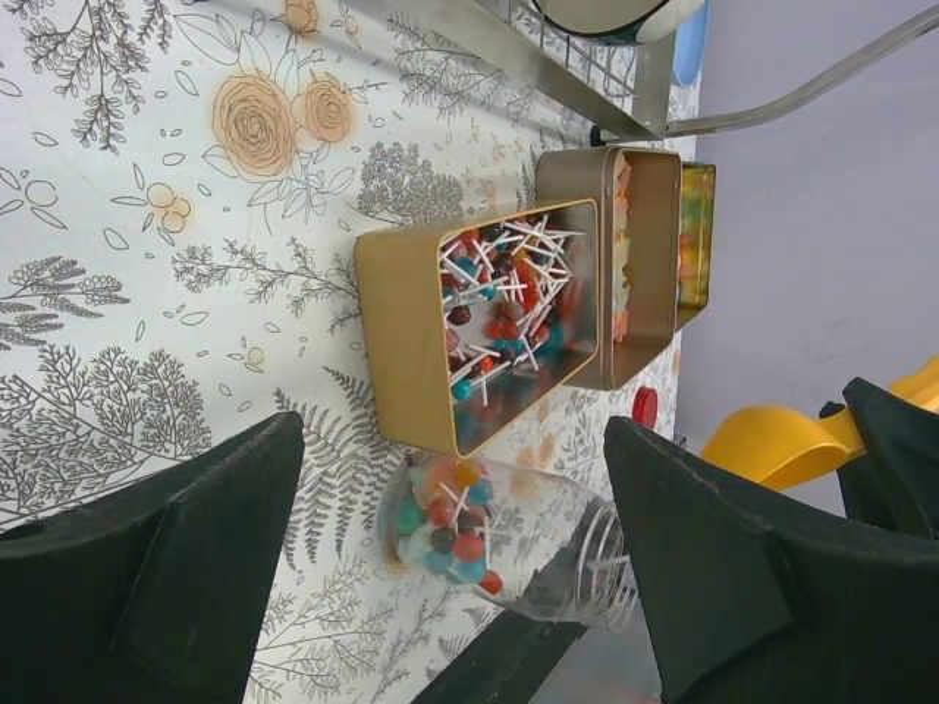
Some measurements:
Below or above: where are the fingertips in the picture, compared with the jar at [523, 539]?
Above.
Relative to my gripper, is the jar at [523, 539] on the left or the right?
Right.
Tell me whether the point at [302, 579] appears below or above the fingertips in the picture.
Below.
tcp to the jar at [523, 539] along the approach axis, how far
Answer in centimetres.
3.1 cm.
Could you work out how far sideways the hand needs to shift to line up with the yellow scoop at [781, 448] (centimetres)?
Right by 16.1 cm.
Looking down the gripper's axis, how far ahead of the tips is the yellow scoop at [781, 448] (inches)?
2.6 in.
